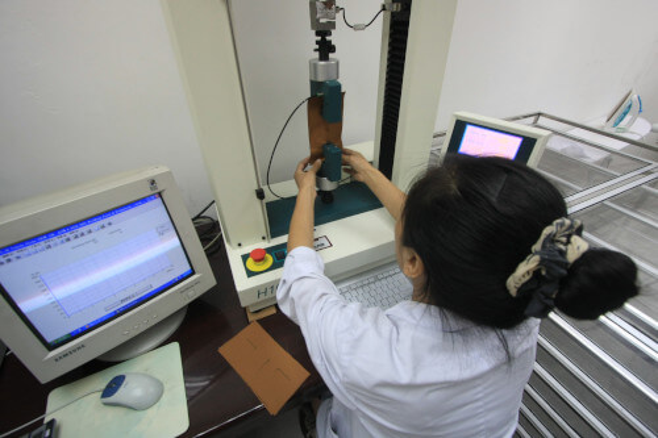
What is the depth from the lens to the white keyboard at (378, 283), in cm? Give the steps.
Opposite edges: (345, 299), (404, 276)
True size across the view ~ 16.4 cm
Apparent size = sqrt((404 - 345)**2 + (299 - 276)**2) = 63 px
Focal length ~ 300 px
Distance = focal length * true size / apparent size = 300 * 16.4 / 63 = 78.1 cm
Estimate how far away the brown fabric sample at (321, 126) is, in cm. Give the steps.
Opposite edges: (318, 97), (321, 158)
True size across the view ~ 15.3 cm
Apparent size = sqrt((321 - 318)**2 + (158 - 97)**2) = 61 px
Distance = focal length * true size / apparent size = 300 * 15.3 / 61 = 75.2 cm
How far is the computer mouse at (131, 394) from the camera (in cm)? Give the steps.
Opposite edges: (105, 386), (162, 395)
True size across the view ~ 11.4 cm
Apparent size = sqrt((162 - 105)**2 + (395 - 386)**2) = 58 px
Distance = focal length * true size / apparent size = 300 * 11.4 / 58 = 59.0 cm
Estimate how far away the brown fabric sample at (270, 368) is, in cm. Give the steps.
Opposite edges: (232, 337), (292, 396)
True size across the view ~ 18.5 cm
Apparent size = sqrt((292 - 232)**2 + (396 - 337)**2) = 84 px
Distance = focal length * true size / apparent size = 300 * 18.5 / 84 = 66.1 cm
